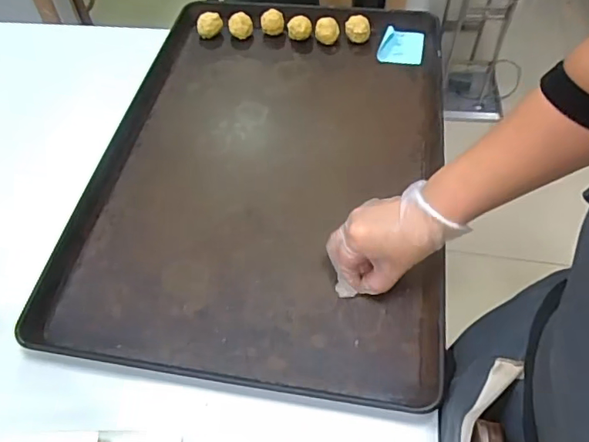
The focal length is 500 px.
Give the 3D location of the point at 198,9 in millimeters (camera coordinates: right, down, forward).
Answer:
(-159, -350, 827)

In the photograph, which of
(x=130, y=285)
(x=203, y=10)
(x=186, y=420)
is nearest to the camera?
(x=186, y=420)

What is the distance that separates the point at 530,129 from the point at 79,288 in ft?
1.478

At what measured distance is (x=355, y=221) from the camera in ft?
1.540

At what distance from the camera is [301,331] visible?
1.636ft

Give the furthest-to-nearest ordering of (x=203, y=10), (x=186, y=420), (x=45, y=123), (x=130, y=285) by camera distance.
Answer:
(x=45, y=123) → (x=203, y=10) → (x=130, y=285) → (x=186, y=420)

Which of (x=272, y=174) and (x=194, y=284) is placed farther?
(x=272, y=174)

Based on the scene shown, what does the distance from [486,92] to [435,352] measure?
1.699 m

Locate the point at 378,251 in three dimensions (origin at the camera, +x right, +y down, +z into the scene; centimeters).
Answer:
(7.7, 2.8, 46.4)

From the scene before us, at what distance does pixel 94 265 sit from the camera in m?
0.539

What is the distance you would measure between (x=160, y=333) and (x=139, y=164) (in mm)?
238

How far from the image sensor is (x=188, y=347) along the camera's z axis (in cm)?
48.7

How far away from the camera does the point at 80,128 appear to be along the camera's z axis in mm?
925

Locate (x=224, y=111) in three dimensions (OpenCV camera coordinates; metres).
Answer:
(-0.098, -0.153, 0.703)

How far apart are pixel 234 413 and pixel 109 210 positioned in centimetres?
28.6

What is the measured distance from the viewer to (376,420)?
450mm

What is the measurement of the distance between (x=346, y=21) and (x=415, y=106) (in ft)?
0.624

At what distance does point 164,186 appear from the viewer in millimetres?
604

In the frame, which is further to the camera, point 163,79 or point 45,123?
point 45,123

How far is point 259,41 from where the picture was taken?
810 millimetres

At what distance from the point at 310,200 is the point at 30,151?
0.606 meters

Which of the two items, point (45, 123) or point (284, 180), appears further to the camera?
point (45, 123)

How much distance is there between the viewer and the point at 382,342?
0.489 meters
